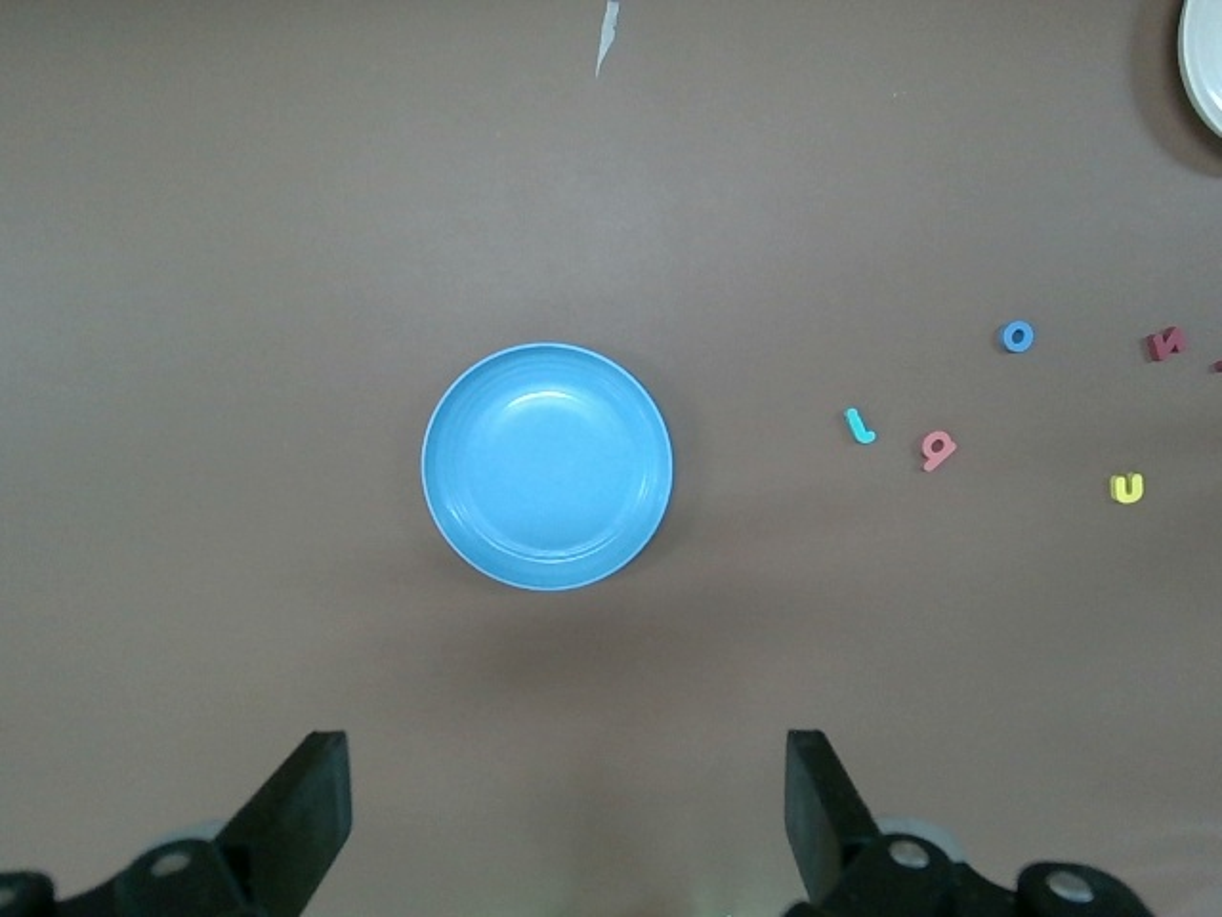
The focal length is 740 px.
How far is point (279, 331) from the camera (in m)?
0.583
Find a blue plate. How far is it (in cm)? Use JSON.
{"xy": [545, 457], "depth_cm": 59.9}
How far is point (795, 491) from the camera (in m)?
0.616
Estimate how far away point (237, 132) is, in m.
0.560
